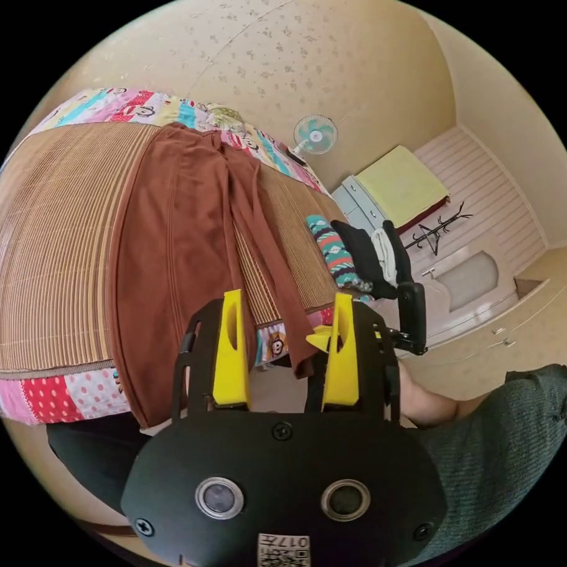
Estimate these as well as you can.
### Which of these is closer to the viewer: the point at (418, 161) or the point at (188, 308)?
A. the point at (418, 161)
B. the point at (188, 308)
B

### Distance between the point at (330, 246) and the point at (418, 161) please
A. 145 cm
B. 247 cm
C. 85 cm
B

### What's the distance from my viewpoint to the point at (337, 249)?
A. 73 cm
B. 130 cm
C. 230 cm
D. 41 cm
A

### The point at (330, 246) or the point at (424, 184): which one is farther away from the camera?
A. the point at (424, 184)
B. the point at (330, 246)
A

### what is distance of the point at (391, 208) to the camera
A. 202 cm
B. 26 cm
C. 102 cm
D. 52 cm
A

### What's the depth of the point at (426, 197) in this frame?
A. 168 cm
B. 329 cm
A

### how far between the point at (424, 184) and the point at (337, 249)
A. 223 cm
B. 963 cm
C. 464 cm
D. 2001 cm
A

